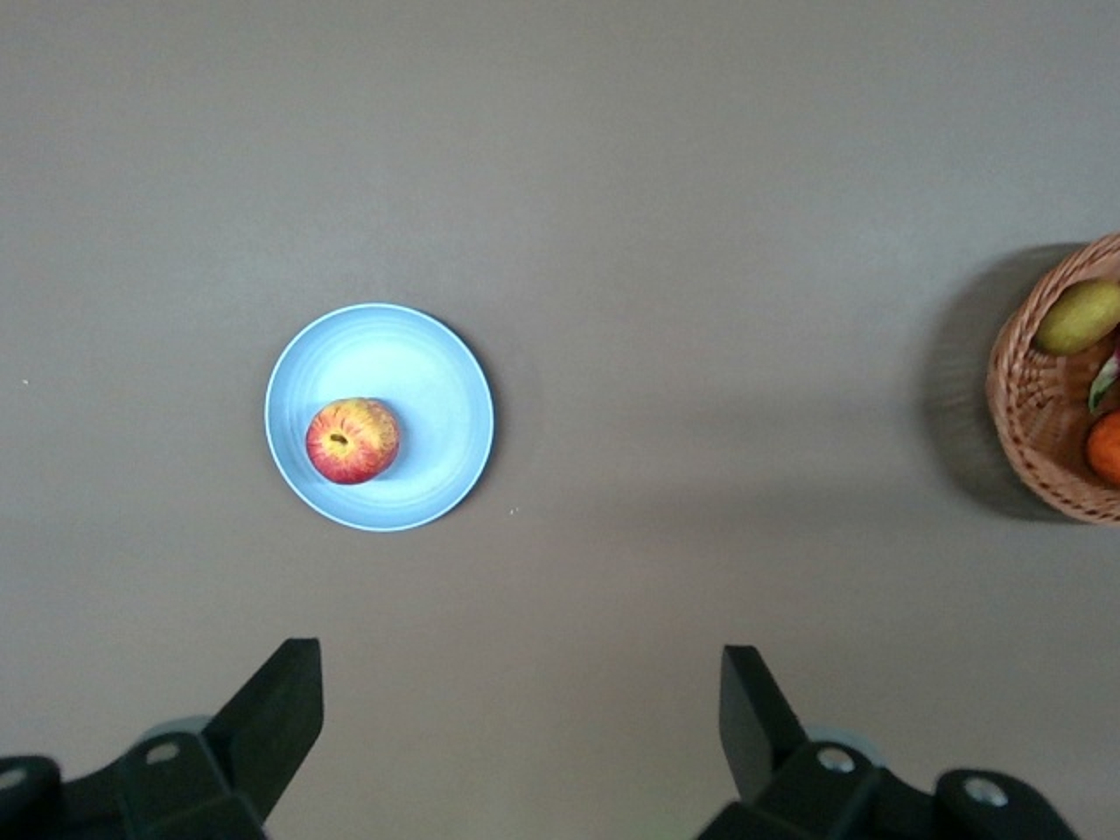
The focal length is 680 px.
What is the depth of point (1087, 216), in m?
0.586
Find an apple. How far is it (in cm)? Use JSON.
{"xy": [352, 433], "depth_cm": 54.6}
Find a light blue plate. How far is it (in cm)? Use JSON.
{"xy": [382, 350], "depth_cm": 59.9}
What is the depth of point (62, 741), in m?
0.653
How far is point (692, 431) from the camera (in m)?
0.612
